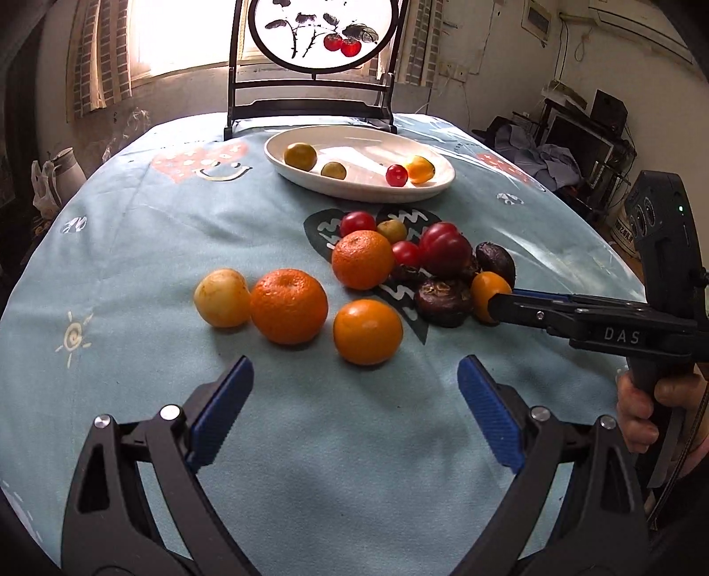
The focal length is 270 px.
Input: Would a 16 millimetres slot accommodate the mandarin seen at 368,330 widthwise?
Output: no
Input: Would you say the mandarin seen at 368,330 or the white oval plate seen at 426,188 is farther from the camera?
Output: the white oval plate
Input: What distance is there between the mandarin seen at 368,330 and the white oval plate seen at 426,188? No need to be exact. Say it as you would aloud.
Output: one hundred eighty-two millimetres
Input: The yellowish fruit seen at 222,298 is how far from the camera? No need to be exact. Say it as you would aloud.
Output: one hundred forty-two millimetres
